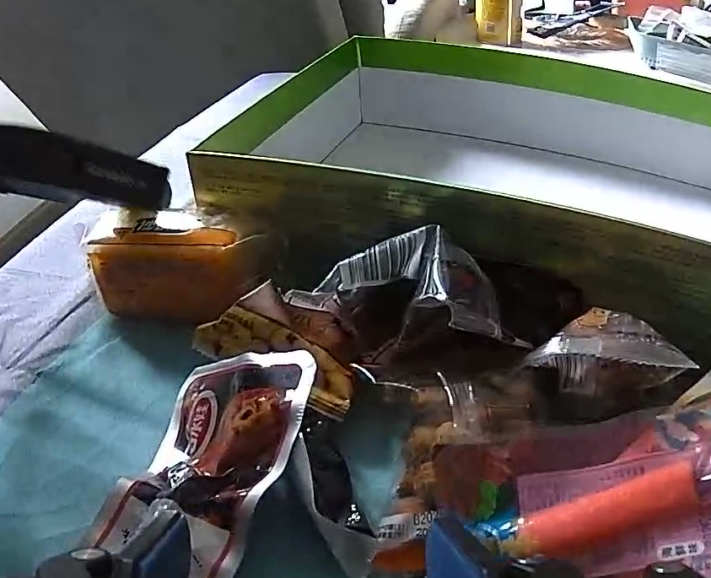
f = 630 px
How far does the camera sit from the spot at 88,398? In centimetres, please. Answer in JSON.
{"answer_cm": 23.6}
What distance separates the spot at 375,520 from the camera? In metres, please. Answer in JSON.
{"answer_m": 0.189}
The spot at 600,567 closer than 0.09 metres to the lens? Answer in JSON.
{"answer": false}
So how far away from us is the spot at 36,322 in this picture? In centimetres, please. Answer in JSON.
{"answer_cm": 27.9}
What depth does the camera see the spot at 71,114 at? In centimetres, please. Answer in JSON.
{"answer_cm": 88.4}
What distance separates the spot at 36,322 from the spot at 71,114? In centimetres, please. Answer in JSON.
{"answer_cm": 72.9}
